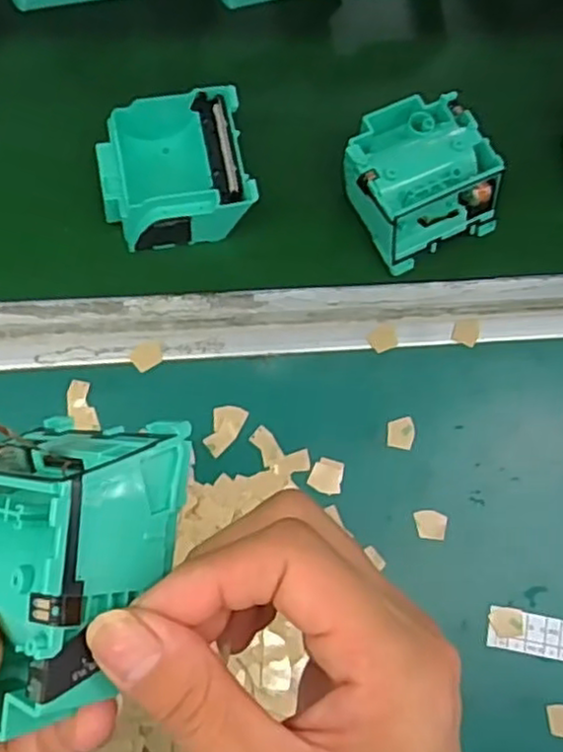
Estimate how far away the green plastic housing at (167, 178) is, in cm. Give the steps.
Opposite edges: (103, 210), (257, 182)
True size ~ 8.6 cm
Size in the image = sqrt((257 - 103)**2 + (210 - 182)**2) = 157 px
Focal length ~ 690 px
Distance = focal length * true size / size in the image = 690 * 8.6 / 157 = 37.8 cm
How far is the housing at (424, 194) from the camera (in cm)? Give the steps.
Opposite edges: (414, 94), (481, 237)
True size ~ 8.9 cm
Size in the image = sqrt((481 - 414)**2 + (237 - 94)**2) = 158 px
Distance = focal length * true size / size in the image = 690 * 8.9 / 158 = 38.9 cm
